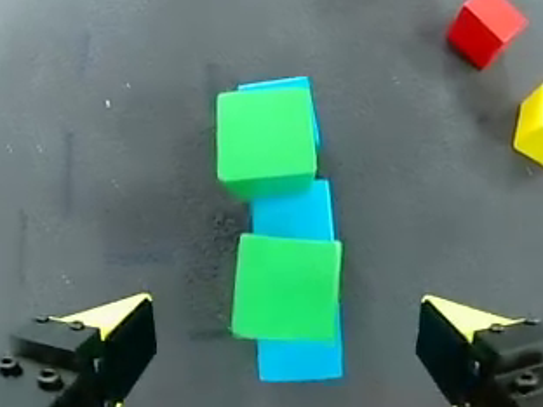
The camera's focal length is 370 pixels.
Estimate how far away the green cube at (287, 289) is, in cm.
10.7
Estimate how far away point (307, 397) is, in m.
0.140
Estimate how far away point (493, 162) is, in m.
0.169
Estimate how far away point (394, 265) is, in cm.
15.7
